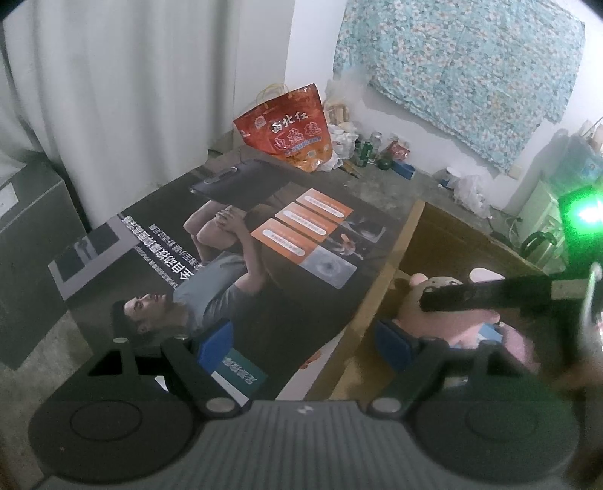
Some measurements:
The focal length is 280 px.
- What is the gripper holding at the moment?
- Nothing that can be seen.
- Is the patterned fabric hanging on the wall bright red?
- No, the fabric on the wall is light blue.
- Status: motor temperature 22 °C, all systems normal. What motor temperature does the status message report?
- 22 °C
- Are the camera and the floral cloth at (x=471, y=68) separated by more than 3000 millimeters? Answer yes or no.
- no
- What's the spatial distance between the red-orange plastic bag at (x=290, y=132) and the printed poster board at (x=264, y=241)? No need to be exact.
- 930 millimeters
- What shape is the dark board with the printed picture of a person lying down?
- It is a flat rectangle.
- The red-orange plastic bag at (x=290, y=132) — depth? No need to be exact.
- 1211 millimeters
